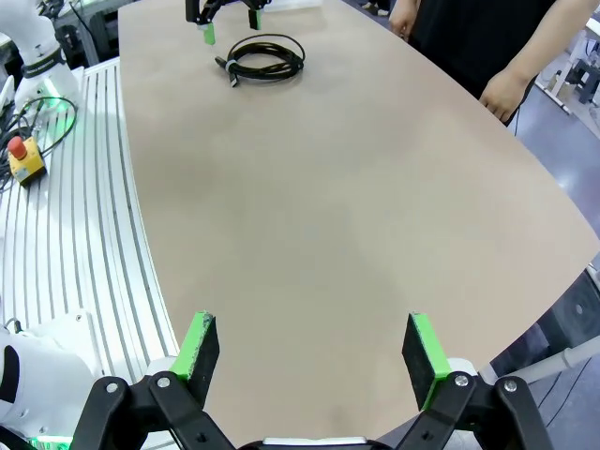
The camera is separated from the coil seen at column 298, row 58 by 54.1 centimeters.
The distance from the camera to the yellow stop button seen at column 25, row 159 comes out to 53.5 centimeters.
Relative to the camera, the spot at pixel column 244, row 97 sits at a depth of 49.5 centimeters.
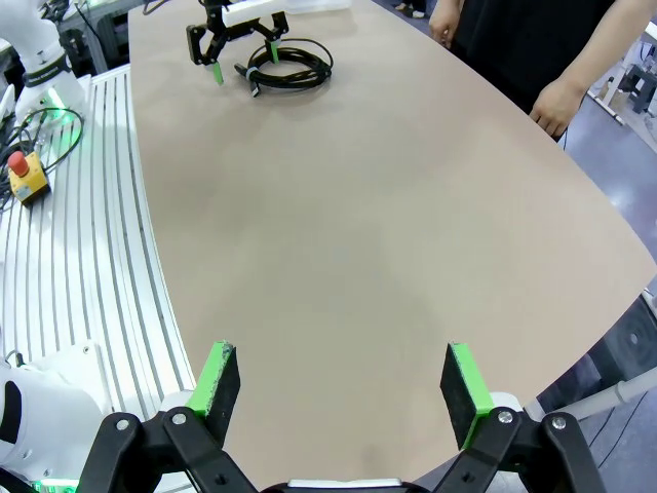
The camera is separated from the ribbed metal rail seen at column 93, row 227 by 55.1 centimeters.
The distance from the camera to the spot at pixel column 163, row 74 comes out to 55.3 centimeters.
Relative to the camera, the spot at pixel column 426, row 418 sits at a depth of 28.5 centimeters.
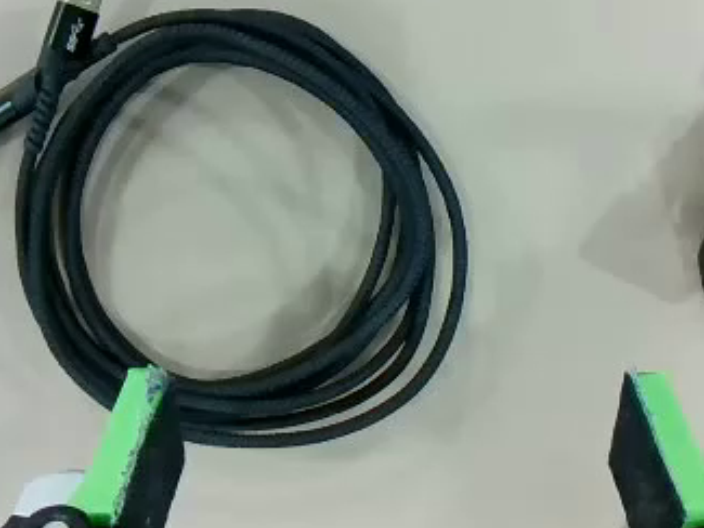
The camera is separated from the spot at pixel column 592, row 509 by 26.6 centimeters.
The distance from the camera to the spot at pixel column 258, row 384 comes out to 23.5 centimeters.
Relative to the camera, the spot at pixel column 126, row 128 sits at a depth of 24.4 centimeters.
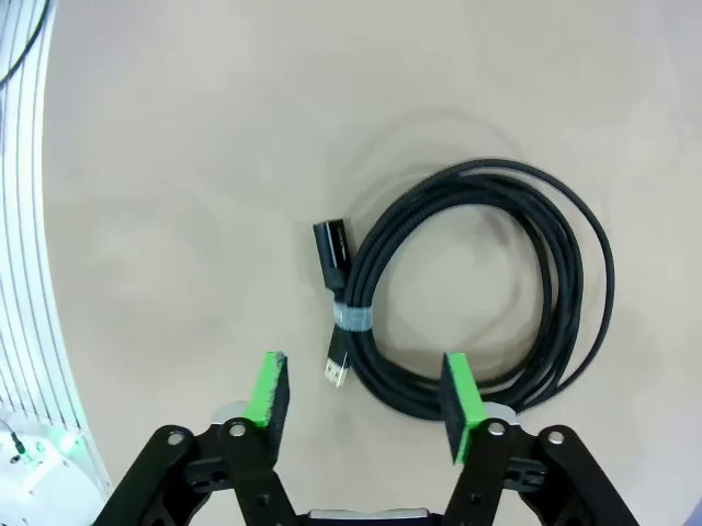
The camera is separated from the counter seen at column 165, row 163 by 18.2 centimeters.
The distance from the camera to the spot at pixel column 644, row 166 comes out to 17.5 centimeters.
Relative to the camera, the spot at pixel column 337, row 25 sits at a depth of 16.3 centimeters.
